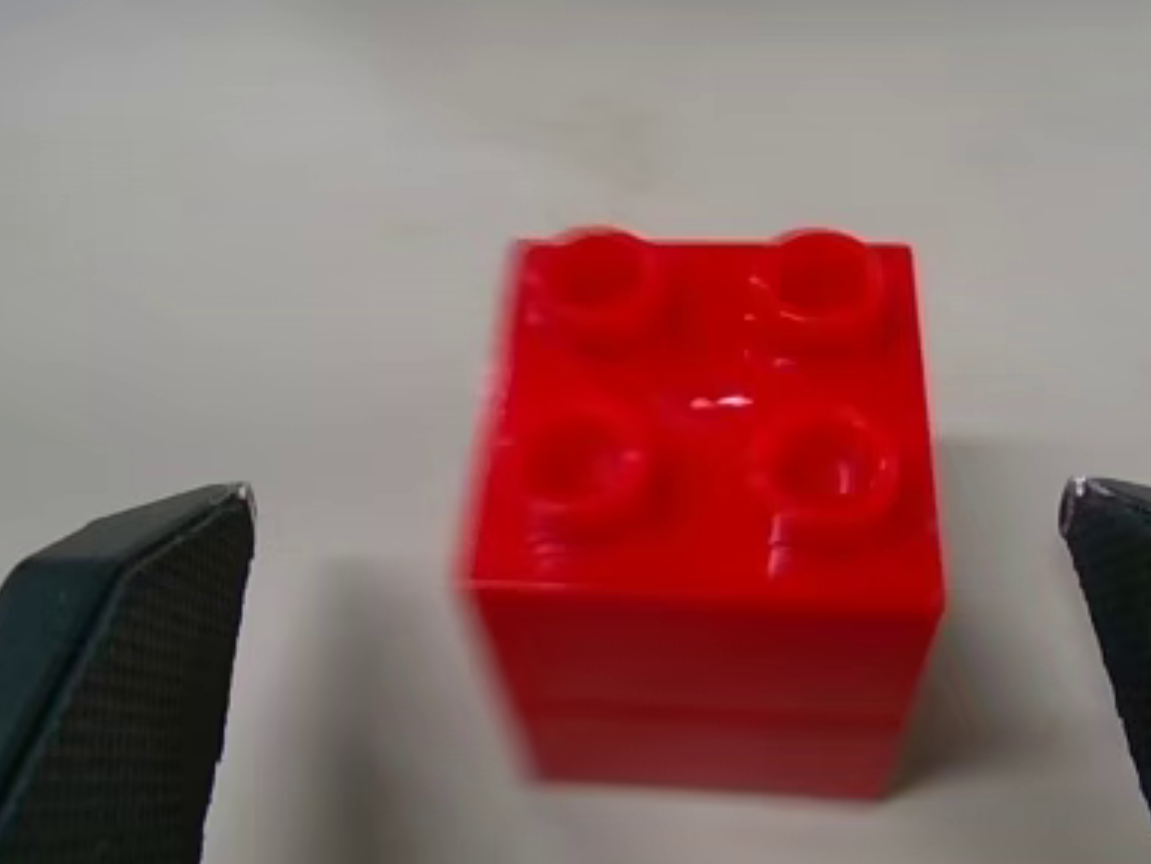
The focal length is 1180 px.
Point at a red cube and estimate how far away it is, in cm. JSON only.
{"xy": [701, 578], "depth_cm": 8.1}
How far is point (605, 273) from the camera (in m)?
0.097
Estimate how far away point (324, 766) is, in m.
0.105
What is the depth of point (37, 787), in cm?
6.2
